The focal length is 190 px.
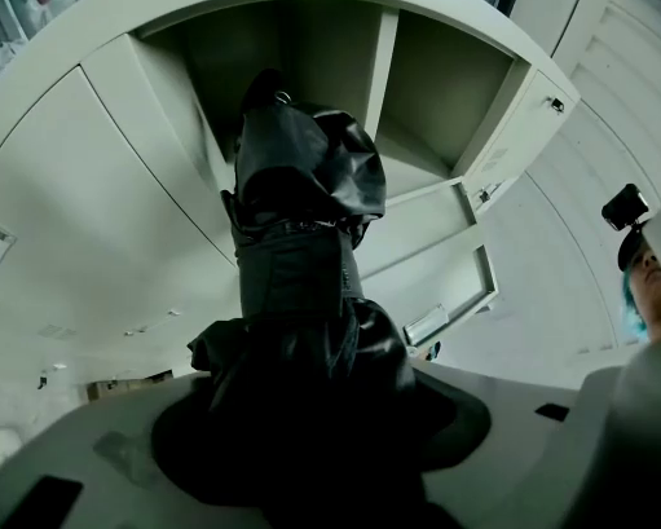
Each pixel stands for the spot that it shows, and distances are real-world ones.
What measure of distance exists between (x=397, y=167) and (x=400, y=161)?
0.084 ft

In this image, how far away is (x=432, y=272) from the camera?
0.314 metres

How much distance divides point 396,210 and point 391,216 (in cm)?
1.7

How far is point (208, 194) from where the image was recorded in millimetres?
144

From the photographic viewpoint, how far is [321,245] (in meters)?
0.104

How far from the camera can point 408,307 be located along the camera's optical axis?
304mm

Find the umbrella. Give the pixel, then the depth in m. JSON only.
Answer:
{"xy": [296, 285], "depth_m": 0.100}

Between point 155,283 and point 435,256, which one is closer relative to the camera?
point 155,283

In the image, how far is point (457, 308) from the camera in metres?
0.328

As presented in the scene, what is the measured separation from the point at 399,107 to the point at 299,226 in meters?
0.493

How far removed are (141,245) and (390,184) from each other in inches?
14.42

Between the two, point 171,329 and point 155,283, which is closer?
point 155,283

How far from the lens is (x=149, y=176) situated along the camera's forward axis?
10.1cm

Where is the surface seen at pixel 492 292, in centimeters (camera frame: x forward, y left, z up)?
(34.2, -33.5, -5.8)

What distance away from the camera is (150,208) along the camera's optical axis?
0.396ft

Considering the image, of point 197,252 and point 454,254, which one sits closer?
point 197,252

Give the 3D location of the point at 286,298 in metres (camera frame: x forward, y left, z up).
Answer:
(0.099, 0.023, -0.018)

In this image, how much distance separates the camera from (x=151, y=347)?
1.138 feet
